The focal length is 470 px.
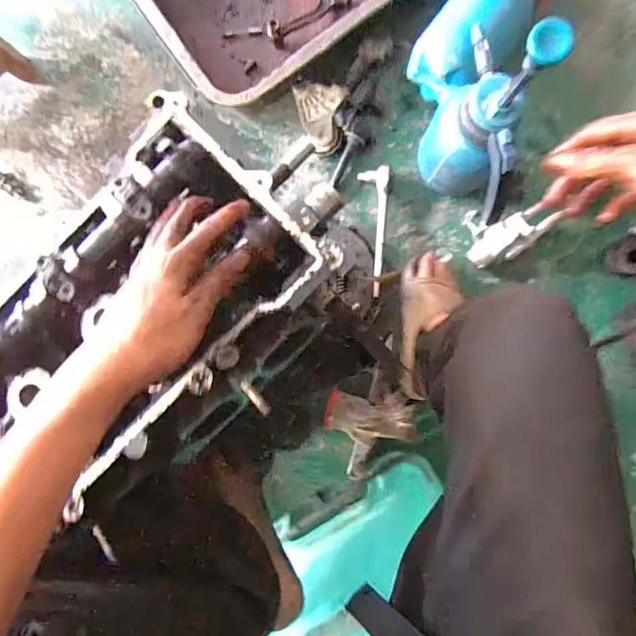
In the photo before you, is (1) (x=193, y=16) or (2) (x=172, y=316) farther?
(1) (x=193, y=16)

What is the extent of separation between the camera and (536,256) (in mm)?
911

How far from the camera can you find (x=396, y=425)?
2.892 feet

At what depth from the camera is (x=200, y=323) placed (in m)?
0.318

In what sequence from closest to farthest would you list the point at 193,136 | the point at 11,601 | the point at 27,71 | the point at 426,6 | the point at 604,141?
the point at 11,601 < the point at 604,141 < the point at 193,136 < the point at 426,6 < the point at 27,71

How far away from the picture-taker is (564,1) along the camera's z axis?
0.883 meters

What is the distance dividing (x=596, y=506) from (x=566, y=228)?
0.638 metres

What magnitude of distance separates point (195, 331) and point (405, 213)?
674mm

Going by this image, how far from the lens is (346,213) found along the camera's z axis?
906mm

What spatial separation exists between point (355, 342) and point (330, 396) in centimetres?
11.9

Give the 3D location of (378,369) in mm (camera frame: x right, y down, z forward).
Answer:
(114, 99, 885)

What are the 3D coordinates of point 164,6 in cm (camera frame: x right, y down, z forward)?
(-27.7, -56.3, 87.6)

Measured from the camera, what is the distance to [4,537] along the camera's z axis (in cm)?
22.1

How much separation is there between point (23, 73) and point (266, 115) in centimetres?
47.8

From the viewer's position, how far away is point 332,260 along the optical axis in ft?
1.197

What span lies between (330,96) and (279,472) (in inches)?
27.92

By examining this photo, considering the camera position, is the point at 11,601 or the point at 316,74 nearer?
the point at 11,601

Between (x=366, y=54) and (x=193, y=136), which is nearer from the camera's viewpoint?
(x=193, y=136)

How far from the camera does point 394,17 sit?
0.842 metres

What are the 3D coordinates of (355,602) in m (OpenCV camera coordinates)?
(0.035, 0.270, 0.440)

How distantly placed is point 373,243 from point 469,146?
25.0 centimetres

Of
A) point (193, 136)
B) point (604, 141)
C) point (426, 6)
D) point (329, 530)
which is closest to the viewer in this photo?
point (604, 141)

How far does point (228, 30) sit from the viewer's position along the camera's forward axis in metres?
0.908
